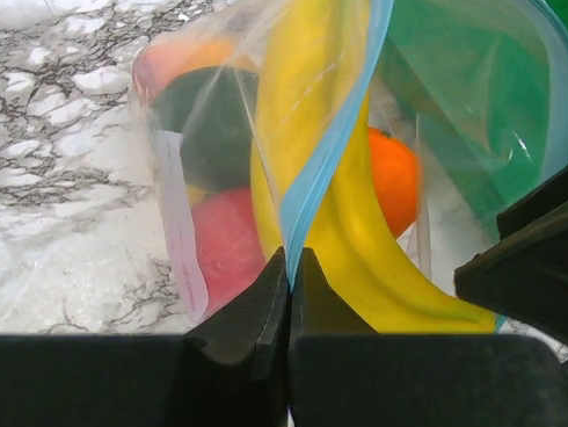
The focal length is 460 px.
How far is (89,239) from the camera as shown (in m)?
0.327

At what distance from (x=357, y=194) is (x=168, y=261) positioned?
194 millimetres

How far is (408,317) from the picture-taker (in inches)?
6.87

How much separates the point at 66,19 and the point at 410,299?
335 millimetres

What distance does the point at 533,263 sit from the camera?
13.5cm

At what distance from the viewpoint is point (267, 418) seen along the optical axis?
6.2cm

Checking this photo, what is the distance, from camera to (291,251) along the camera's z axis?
0.431 feet

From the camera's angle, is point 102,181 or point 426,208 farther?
point 426,208

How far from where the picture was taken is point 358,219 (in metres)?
0.176

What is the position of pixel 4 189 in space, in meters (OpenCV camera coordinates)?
(-0.191, -0.017, 0.323)

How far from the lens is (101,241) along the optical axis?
0.328 m

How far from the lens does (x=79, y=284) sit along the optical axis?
0.320m

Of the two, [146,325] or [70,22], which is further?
[70,22]

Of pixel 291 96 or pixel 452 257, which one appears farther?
pixel 452 257

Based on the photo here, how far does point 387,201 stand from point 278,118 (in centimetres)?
9.0

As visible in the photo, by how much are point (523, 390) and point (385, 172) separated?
8.43 inches

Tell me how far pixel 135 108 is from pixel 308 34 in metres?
0.208

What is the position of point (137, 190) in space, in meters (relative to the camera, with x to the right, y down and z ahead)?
(-0.106, -0.017, 0.339)

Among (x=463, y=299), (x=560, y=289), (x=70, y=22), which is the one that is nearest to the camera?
(x=560, y=289)

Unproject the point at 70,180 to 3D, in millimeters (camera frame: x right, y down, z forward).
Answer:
(-151, -24, 332)

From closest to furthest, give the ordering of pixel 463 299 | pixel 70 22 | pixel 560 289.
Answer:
pixel 560 289 < pixel 463 299 < pixel 70 22

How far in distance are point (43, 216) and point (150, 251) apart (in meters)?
0.075

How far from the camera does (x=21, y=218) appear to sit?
32.1 centimetres
